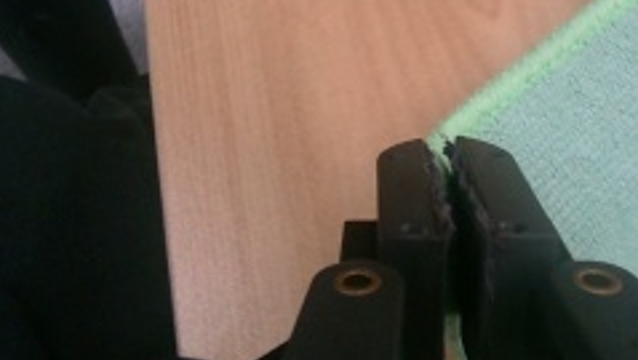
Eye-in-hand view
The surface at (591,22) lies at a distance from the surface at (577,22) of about 0.5 cm.
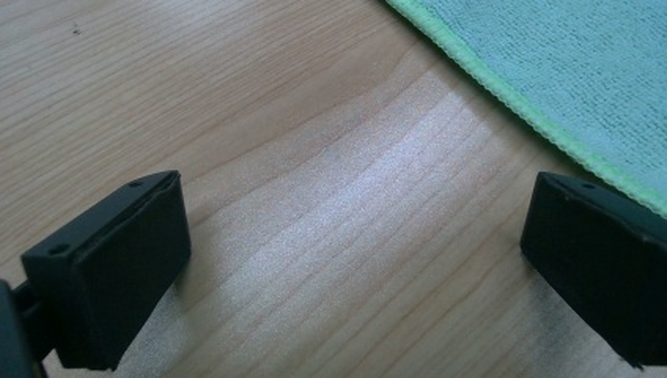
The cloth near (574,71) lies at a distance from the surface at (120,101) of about 16.0 cm.
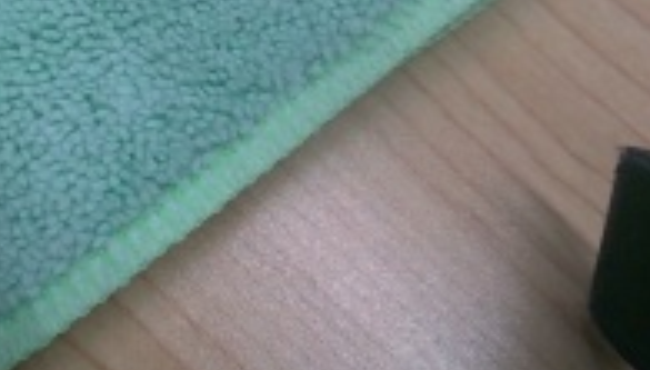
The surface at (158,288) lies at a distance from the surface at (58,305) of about 1.5 cm.
